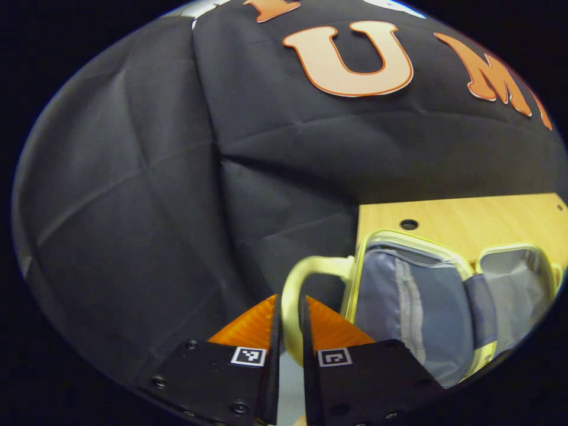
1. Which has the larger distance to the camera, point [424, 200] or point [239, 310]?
point [239, 310]
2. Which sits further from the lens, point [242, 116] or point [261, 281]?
point [261, 281]
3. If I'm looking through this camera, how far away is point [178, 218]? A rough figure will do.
0.45 metres
